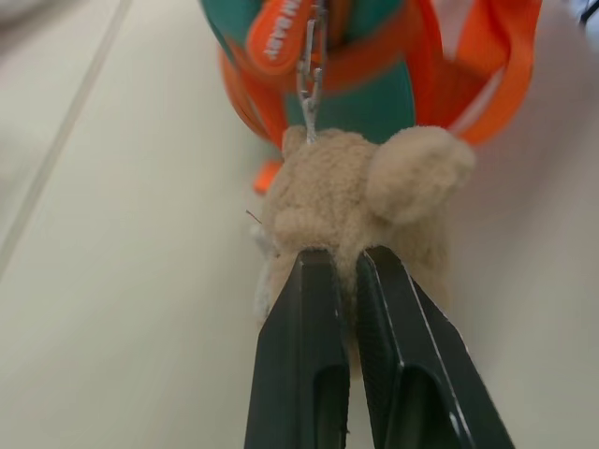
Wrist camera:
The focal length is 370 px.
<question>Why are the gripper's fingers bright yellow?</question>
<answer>They aren't yellow; the gripper's fingers are black.</answer>
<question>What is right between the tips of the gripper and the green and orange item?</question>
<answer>A fuzzy tan plush toy is between them.</answer>
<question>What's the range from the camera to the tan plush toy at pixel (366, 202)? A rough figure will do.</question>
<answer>The depth is 9cm.</answer>
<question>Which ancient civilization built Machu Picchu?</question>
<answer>The Inca</answer>
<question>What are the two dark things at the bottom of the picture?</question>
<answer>They are the two fingers of the gripper.</answer>
